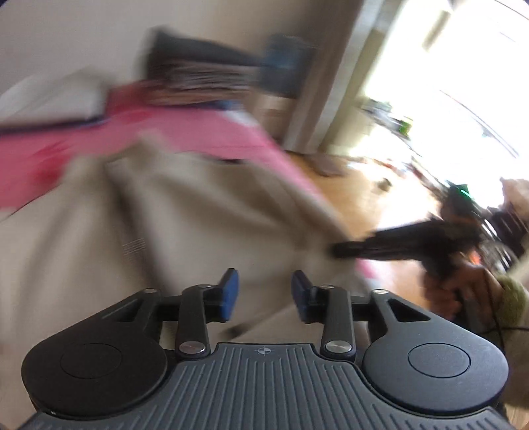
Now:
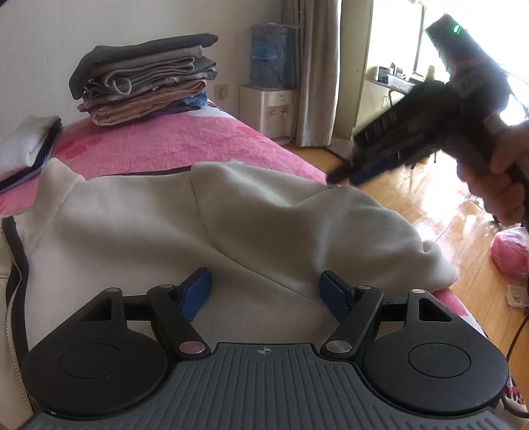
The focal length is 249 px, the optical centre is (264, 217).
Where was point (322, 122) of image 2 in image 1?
[308, 133]
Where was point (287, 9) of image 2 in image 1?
[310, 27]
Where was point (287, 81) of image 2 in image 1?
[290, 90]
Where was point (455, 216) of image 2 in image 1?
hidden
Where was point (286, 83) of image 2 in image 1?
[288, 92]
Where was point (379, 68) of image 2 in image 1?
[369, 100]
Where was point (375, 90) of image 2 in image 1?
[359, 118]
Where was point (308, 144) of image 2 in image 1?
[291, 149]
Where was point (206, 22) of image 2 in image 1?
[237, 19]
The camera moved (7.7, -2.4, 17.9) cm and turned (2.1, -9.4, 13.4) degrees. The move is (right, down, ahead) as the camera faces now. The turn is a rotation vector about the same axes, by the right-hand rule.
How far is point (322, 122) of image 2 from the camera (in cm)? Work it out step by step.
Same point in image 1: (308, 133)
Lens distortion: too large to triangulate
Estimated depth ≈ 134.5 cm
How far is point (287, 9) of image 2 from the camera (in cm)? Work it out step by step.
Same point in image 1: (310, 27)
Lens distortion: too large to triangulate
Estimated depth ≈ 105.9 cm
